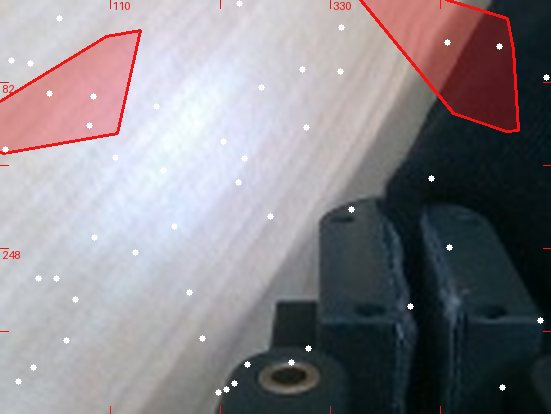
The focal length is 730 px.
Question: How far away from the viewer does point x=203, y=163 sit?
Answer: around 16.7 cm

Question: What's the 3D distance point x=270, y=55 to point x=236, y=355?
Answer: around 7.9 cm

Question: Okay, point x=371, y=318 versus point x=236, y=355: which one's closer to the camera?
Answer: point x=371, y=318

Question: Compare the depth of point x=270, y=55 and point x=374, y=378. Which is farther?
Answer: point x=270, y=55

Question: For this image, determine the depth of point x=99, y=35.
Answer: around 18.6 cm

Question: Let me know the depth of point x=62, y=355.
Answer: around 14.2 cm

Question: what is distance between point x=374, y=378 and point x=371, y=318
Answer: around 0.7 cm

